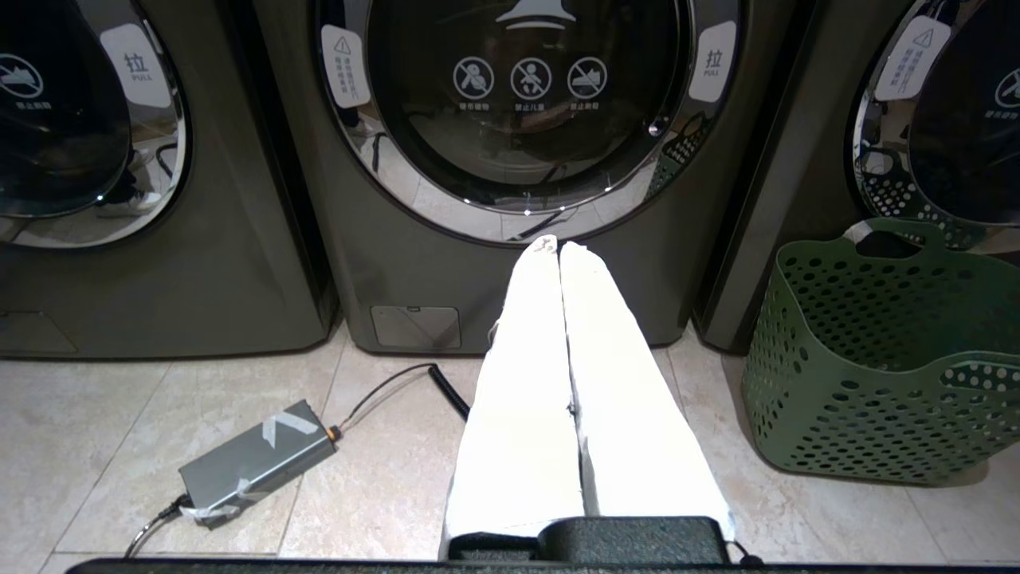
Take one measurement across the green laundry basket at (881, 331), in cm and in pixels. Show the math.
Real size: about 40.9 cm
Opposite edges: (881, 218), (881, 479)
Size in the image = 479 - 218 = 261 px
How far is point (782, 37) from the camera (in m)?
0.68
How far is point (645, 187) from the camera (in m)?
0.79
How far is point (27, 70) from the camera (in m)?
0.65
